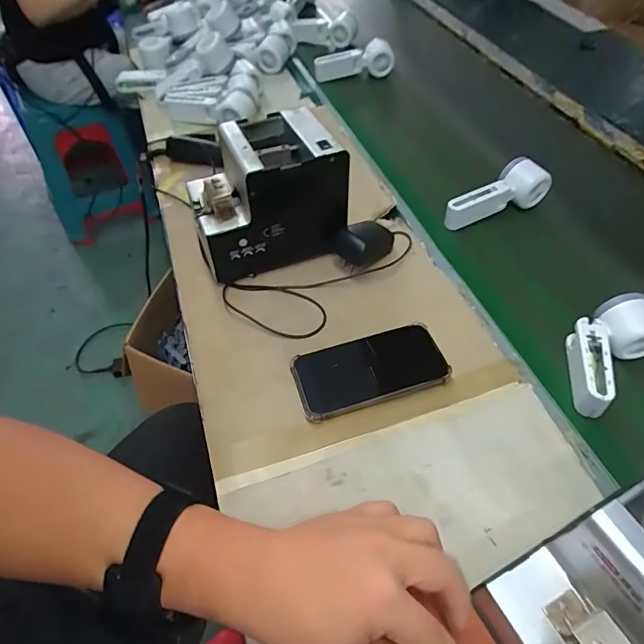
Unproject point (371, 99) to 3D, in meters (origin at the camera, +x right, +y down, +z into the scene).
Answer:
(0.115, -0.520, 1.075)

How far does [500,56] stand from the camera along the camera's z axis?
1096mm

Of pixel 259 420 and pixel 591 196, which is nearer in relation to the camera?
pixel 259 420

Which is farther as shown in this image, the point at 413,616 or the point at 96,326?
the point at 96,326

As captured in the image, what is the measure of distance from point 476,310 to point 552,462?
194mm

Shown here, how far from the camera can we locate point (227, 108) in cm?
84.5

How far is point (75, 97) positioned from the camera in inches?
63.13

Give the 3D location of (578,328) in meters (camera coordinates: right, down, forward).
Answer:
(0.285, 0.007, 0.510)

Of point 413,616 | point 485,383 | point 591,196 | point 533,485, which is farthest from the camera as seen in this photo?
point 591,196

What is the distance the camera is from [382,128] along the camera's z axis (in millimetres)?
1116

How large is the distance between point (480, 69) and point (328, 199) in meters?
0.786

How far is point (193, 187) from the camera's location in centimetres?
61.0

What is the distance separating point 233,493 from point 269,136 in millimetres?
451

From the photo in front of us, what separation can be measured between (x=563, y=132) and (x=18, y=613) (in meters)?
1.100

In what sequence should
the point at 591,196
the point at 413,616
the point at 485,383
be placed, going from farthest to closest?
the point at 591,196, the point at 485,383, the point at 413,616

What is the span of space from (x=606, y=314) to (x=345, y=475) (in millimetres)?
345

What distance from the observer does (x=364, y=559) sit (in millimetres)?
277

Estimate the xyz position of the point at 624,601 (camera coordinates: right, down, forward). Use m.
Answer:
(0.189, 0.175, 0.287)

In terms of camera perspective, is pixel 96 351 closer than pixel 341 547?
No

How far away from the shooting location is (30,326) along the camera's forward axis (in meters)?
1.732

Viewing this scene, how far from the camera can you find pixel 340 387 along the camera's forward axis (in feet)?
1.594

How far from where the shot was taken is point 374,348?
20.48 inches

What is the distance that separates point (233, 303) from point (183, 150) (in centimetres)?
36.6
